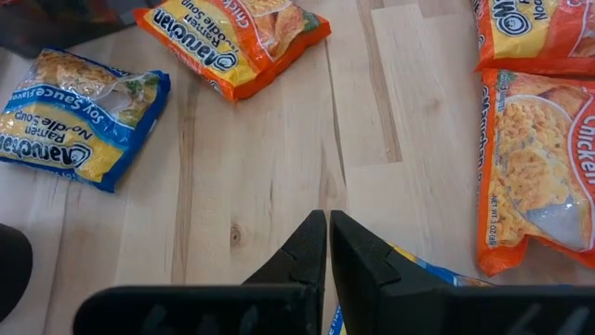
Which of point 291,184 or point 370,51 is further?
point 370,51

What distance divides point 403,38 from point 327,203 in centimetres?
16.4

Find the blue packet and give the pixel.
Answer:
(439, 273)

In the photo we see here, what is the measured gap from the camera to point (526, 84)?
202 millimetres

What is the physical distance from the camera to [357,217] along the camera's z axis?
0.699 ft

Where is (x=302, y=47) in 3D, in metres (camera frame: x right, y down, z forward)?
(0.002, -0.108, 0.266)

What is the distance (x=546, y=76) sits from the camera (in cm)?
22.4

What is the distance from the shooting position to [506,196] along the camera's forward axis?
0.18 metres

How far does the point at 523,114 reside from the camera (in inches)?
7.54

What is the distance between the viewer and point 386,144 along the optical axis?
0.23m

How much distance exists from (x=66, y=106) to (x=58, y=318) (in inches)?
6.44

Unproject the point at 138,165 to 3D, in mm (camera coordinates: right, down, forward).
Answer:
(-137, -4, 253)

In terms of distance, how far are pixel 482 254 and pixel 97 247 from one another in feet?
0.90

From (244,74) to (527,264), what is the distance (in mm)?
242

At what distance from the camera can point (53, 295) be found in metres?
0.22

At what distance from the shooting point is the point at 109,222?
23.8 centimetres

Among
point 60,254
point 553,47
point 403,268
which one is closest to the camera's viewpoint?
point 403,268

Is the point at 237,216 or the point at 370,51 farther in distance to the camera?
the point at 370,51
